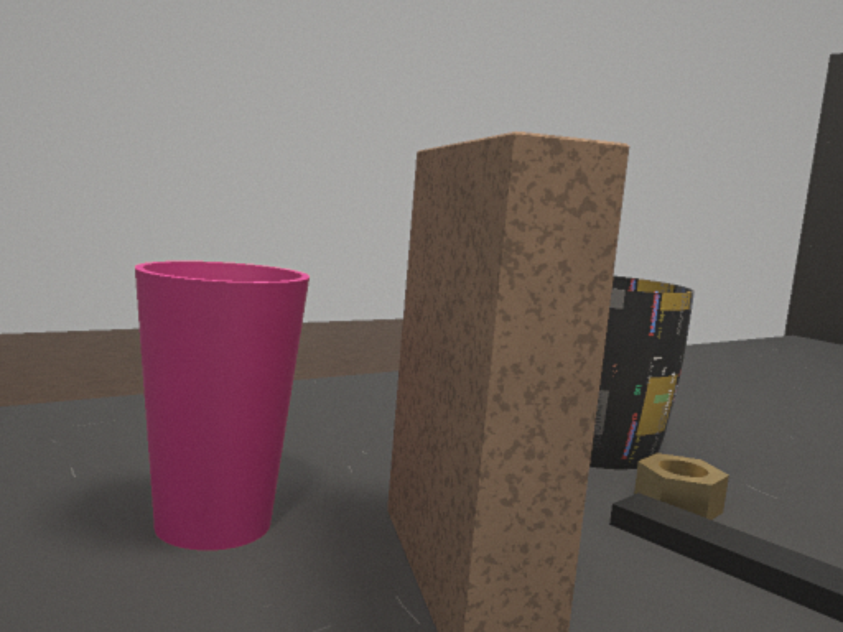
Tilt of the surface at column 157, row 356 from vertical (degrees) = 6 deg
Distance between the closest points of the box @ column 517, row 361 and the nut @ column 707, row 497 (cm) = 9.9cm
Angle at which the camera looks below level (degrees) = 9 deg
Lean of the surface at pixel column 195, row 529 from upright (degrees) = 5 deg
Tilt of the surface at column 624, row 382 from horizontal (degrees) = 86 deg
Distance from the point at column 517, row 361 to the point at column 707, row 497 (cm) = 20.0cm
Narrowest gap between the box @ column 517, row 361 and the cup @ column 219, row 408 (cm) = 4.3cm
